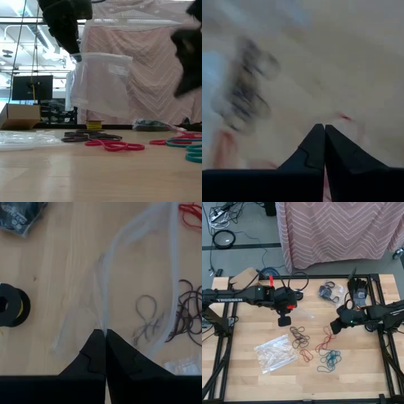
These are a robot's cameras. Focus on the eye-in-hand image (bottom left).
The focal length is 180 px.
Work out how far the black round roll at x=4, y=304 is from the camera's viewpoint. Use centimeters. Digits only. 27.7
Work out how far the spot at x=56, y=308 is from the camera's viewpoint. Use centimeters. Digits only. 29.5
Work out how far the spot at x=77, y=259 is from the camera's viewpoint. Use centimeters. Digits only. 30.5
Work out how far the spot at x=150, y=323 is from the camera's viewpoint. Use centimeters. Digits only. 28.0
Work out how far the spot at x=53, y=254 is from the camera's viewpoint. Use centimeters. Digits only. 31.0
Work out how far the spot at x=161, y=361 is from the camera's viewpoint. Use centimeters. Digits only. 26.9
